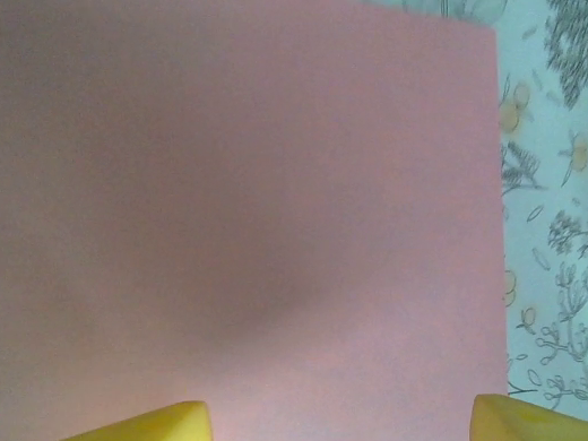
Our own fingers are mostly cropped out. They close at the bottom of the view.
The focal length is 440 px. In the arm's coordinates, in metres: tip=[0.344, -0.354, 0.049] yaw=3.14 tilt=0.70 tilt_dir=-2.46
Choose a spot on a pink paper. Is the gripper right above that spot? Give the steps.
Pink paper: pixel (234, 207)
Where the gripper would land: (282, 385)
Gap right in the image ≈ -0.013 m
Gap up in the image ≈ 0.047 m
Image right, in the arm's axes = (cos(yaw), sin(yaw)) = (cos(3.14), sin(3.14)) = (-1.000, 0.002)
Image up, in the arm's axes = (-sin(yaw), cos(yaw)) = (-0.002, -1.000)
Move = gap right × image right + gap up × image up = -0.013 × (-1.000, 0.002) + 0.047 × (-0.002, -1.000) = (0.013, -0.047) m
New position = tip + move = (0.344, -0.354) + (0.013, -0.047) = (0.357, -0.401) m
Distance to move = √(0.013² + (-0.047)²) = 0.049 m
Lined up (within 0.02 m)? 0.049 ≥ 0.02, so no
